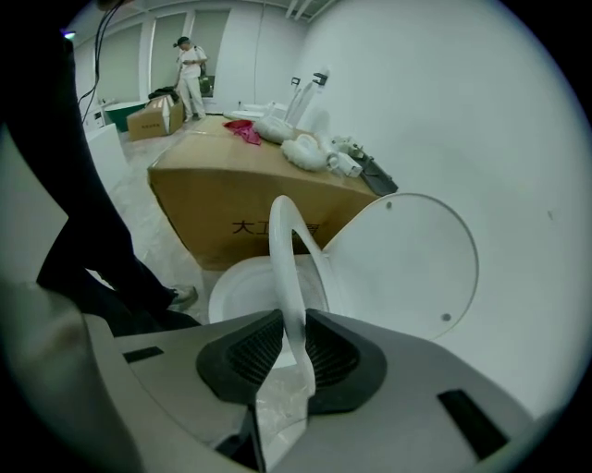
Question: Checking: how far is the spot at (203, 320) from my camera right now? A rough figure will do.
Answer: 26 inches

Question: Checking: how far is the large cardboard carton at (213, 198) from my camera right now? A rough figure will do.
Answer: 15 inches

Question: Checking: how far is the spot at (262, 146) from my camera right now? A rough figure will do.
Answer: 19 inches

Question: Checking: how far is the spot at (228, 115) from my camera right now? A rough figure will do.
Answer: 24 inches

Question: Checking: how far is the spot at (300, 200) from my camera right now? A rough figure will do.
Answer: 19 inches

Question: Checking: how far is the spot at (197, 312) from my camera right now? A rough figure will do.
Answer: 26 inches

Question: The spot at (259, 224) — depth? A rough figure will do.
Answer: 21 inches

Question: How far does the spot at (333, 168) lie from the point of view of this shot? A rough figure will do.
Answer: 20 inches

